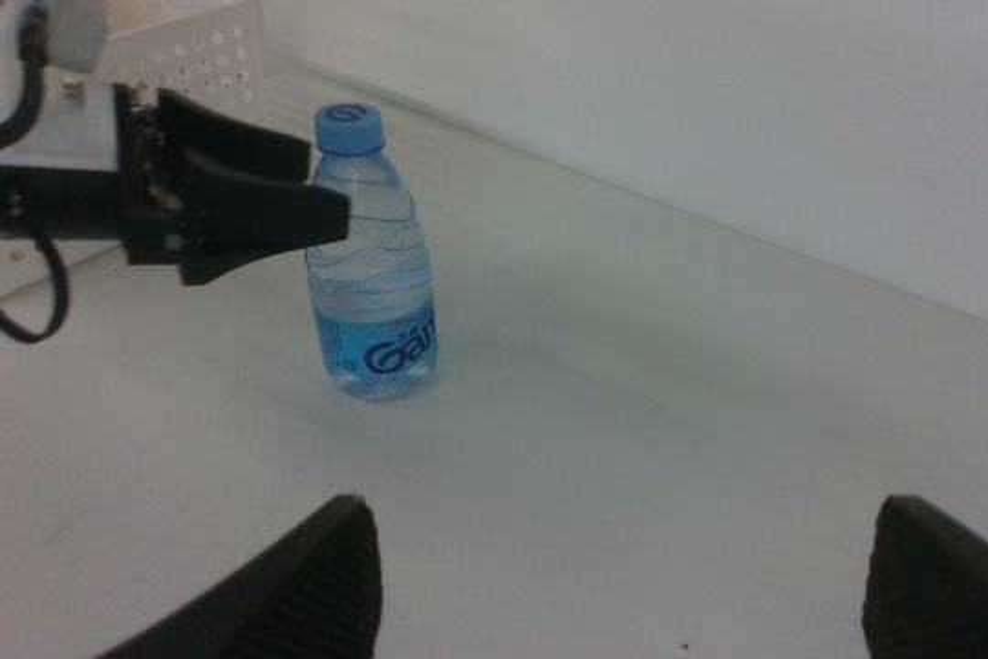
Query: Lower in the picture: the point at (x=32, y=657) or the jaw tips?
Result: The point at (x=32, y=657)
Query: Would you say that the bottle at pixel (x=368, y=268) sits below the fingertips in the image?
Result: No
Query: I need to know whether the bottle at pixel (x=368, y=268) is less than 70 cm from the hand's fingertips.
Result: Yes
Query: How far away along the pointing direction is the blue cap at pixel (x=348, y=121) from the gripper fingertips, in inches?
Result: 12.0 in
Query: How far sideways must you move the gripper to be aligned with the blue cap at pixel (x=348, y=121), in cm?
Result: Left by 12.0 cm
